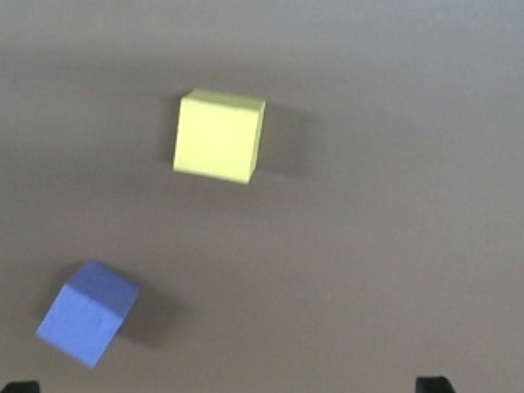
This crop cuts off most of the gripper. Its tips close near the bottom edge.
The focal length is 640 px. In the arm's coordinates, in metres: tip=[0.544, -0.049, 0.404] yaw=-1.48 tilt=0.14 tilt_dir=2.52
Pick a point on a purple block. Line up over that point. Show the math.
Purple block: pixel (92, 305)
Where the gripper would land: (298, 120)
Error right in the picture ≈ -0.178 m
Error up in the picture ≈ -0.154 m
Picture right, in the arm's axes = (cos(yaw), sin(yaw)) = (cos(-1.48), sin(-1.48)) = (0.091, -0.996)
Picture up, in the arm's axes = (-sin(yaw), cos(yaw)) = (0.996, 0.091)
Move = error right * picture right + error up * picture up = -0.178 * (0.091, -0.996) + (-0.154) * (0.996, 0.091) = (-0.170, 0.163) m
Goal = tip + move = (0.544, -0.049) + (-0.170, 0.163) = (0.374, 0.114) m
Distance to move = sqrt((-0.170)^2 + 0.163^2) = 0.236 m
Lined up already (within 0.02 m)? 0.236 >= 0.02, so no
